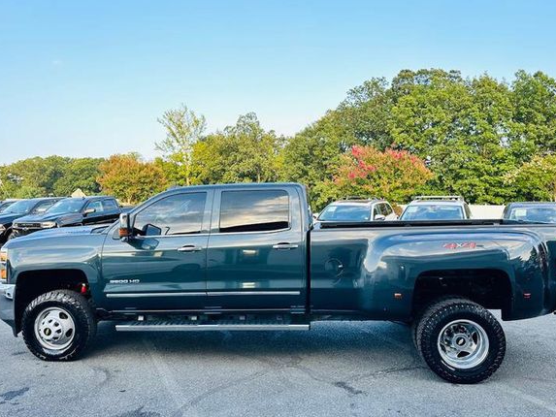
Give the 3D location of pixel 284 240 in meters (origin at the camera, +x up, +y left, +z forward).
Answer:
(-0.35, -0.07, 4.98)

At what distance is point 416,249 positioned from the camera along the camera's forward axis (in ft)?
15.4

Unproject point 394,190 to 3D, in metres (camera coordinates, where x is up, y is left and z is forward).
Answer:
(1.04, -6.76, 26.88)

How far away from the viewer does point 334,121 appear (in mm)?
44783

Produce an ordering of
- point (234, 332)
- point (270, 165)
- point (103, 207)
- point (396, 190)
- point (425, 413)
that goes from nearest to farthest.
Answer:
point (425, 413) < point (234, 332) < point (103, 207) < point (396, 190) < point (270, 165)

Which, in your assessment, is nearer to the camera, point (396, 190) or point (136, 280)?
point (136, 280)

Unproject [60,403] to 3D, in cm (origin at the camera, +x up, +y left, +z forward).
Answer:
(-175, 195, 410)

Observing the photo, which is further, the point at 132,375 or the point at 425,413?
the point at 132,375

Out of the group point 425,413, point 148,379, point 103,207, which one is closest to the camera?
point 425,413

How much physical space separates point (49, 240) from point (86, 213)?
34.0 ft

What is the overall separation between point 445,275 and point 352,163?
82.6 feet

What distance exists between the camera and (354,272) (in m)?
4.87

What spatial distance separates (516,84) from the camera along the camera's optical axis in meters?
34.8

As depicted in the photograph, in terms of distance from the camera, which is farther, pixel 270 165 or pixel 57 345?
pixel 270 165

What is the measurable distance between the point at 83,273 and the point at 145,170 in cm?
3623

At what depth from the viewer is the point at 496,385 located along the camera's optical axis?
14.8ft

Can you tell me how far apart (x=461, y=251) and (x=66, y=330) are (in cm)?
440

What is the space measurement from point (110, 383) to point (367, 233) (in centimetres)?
303

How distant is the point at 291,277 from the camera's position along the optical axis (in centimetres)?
493

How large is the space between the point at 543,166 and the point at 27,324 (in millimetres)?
29246

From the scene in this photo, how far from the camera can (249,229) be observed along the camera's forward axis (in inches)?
202

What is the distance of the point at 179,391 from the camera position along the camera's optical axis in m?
4.36

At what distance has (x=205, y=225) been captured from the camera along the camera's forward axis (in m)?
5.16
